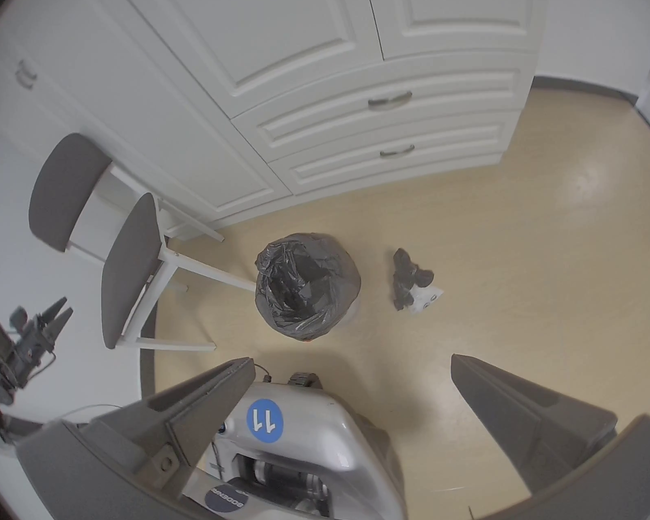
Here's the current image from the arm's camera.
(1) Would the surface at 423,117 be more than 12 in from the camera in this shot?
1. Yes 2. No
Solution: 1
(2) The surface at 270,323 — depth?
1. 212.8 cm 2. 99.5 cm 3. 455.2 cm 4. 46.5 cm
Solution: 4
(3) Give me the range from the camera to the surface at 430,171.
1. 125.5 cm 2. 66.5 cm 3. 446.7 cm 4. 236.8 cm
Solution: 2
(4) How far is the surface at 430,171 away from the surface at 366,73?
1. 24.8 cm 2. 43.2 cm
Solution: 2
